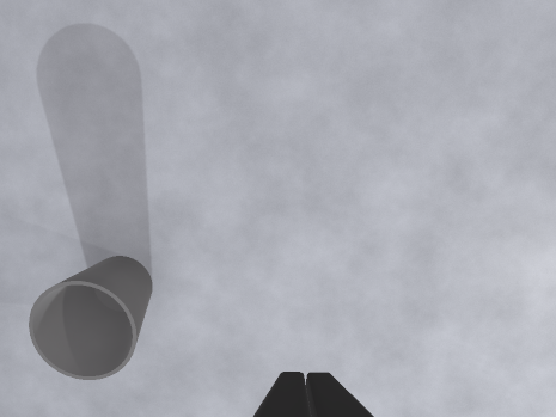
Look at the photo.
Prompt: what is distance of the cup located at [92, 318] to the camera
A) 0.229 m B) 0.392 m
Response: B

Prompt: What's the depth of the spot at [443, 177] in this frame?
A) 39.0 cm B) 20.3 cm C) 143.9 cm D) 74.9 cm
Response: A

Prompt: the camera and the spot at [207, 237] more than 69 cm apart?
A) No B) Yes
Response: A

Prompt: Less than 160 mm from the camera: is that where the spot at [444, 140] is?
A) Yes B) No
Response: B

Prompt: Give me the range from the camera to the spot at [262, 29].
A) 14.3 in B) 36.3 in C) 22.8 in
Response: A

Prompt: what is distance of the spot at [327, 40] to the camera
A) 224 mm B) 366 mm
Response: B

